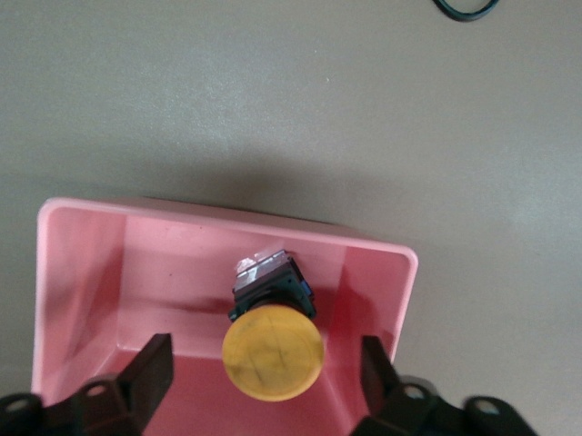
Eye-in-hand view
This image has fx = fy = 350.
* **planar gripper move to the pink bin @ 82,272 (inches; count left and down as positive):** [3, -2]
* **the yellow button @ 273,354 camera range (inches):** 5
